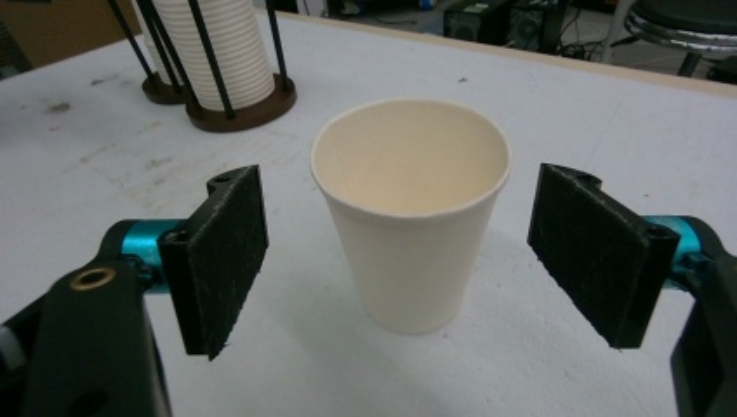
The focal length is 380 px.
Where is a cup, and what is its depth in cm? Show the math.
Pixel: (411, 160)
Opposite edges: (387, 102), (463, 294)
Span in pixels = √((463 − 387)² + (294 − 102)²) = 206 px
Actual span ≈ 9.1 cm
Distance = focal length × actual span / span in pixels = 380 × 9.1 / 206 = 16.8 cm
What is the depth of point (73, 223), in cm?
26.8
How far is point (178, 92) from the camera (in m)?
0.392
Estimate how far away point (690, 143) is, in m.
0.271
